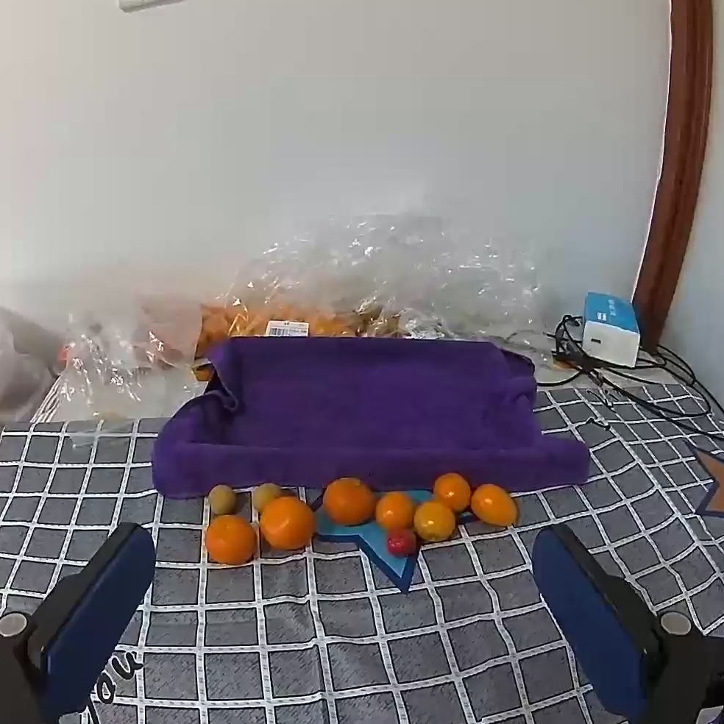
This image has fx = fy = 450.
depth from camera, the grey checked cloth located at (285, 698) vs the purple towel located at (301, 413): closer
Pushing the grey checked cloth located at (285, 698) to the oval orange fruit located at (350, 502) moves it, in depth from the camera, farther
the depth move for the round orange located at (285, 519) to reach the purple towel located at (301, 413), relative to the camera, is farther
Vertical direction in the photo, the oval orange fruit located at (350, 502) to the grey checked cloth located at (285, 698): down.
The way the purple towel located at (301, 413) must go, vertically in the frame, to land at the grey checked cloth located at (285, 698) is down.
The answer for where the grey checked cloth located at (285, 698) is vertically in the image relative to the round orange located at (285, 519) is down.
